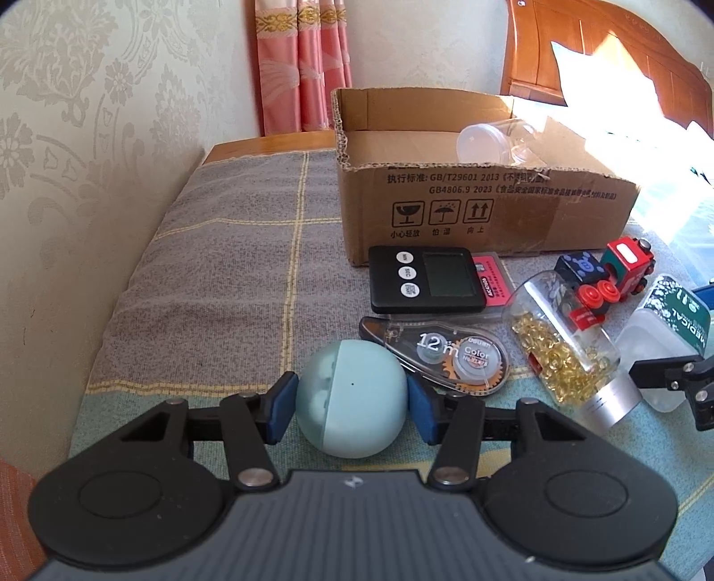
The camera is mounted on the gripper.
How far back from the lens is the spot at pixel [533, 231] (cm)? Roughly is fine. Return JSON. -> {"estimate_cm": 22}
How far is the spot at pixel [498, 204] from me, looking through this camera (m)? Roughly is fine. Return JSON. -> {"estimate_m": 0.20}
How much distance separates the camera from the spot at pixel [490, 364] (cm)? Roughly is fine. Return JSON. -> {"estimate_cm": 17}
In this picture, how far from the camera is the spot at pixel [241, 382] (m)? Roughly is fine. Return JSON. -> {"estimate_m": 0.18}
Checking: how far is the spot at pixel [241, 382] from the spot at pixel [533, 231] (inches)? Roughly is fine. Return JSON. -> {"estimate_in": 9}
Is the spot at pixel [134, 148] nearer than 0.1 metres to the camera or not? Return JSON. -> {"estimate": false}
